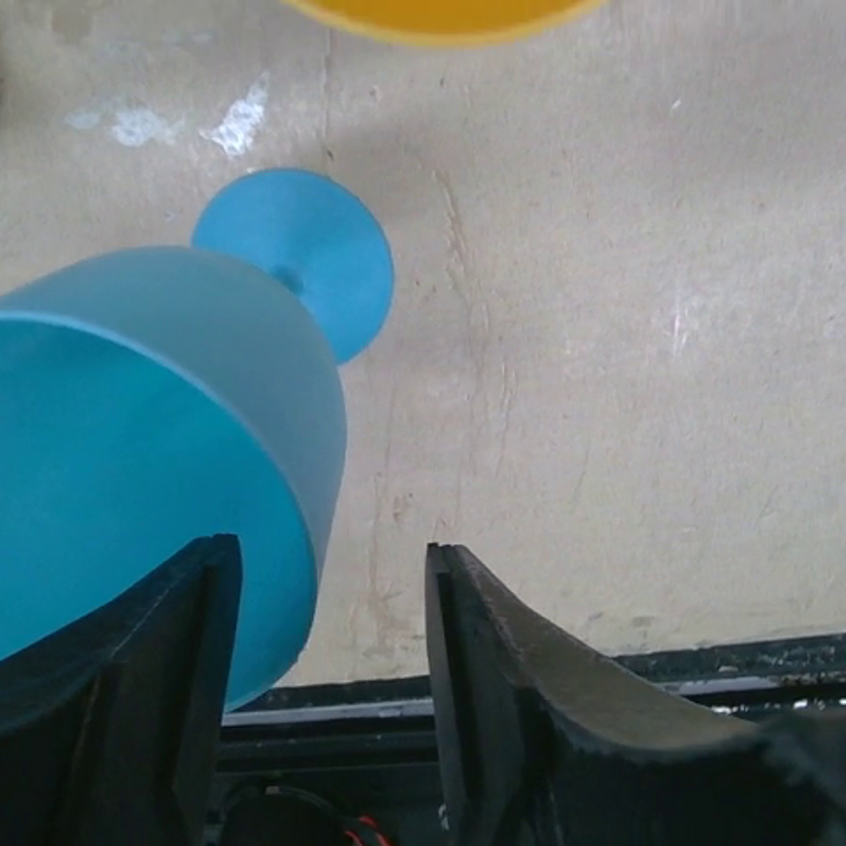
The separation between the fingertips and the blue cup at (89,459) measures 64 millimeters.
